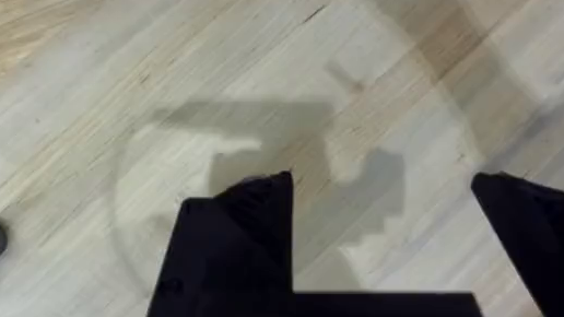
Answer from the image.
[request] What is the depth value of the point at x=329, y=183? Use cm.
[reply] 39.6 cm
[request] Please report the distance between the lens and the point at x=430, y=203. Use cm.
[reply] 40.7 cm
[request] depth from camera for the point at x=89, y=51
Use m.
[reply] 0.373 m
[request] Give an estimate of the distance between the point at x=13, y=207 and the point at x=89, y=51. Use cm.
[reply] 15.6 cm
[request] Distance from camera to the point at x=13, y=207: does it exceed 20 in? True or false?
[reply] false
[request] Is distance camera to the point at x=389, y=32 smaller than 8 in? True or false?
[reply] false
